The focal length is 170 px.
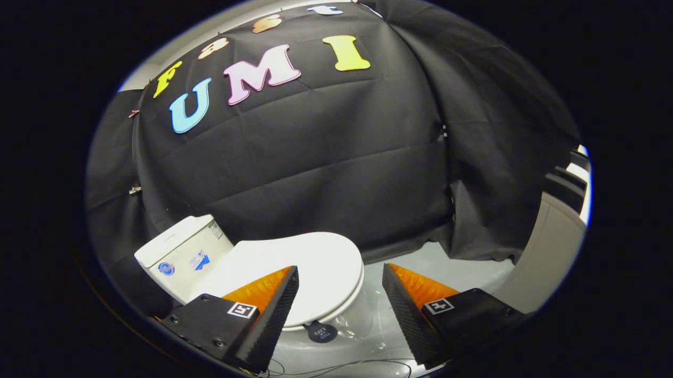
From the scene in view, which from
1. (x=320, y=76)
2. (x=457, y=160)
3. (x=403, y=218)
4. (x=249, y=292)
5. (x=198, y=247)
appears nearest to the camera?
(x=249, y=292)

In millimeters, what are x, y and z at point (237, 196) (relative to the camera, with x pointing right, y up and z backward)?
(-457, -34, -717)

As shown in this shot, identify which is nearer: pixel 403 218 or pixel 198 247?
pixel 198 247

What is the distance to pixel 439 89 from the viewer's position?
0.562m

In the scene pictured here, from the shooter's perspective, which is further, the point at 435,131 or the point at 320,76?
the point at 435,131

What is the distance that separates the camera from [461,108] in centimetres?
51.3

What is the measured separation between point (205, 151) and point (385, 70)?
3.087 feet

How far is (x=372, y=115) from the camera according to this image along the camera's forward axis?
26.05 inches

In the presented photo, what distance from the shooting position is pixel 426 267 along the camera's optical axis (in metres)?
0.715

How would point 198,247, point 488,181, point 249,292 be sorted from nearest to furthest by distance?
point 249,292 → point 198,247 → point 488,181

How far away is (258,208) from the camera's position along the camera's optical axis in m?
0.738

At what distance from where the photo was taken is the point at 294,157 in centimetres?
69.4

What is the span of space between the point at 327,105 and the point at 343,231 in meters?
0.647

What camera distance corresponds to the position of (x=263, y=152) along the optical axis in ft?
2.226

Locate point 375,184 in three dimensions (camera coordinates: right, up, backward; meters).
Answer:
(0.167, 0.023, -0.744)

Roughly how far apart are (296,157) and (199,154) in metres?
0.522

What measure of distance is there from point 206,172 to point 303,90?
0.623m

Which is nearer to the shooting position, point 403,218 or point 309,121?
point 309,121

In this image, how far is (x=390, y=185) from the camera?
2.457ft

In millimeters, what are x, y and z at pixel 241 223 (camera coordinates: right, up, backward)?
(-467, -188, -751)

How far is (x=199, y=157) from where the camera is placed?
65.2 cm

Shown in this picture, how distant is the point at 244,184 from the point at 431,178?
869 mm

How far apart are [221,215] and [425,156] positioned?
103.9 centimetres
